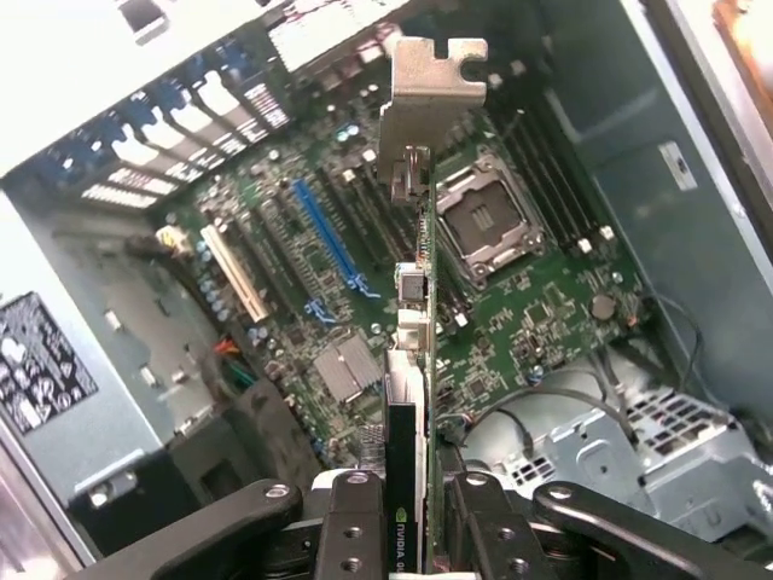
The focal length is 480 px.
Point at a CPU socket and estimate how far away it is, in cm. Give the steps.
Position in the image: (489, 222)
Opposite edges: (457, 172), (510, 261)
Size in pixels = sqrt((510 - 457)^2 + (261 - 172)^2) = 104 px
True size ≈ 8.4 cm
Depth = focal length * true size / size in pixels = 480 * 8.4 / 104 = 38.8 cm
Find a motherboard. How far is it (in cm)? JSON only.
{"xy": [291, 236], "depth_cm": 39.2}
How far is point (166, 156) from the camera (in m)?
0.316
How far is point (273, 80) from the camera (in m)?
0.307
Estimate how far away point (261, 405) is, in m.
0.338
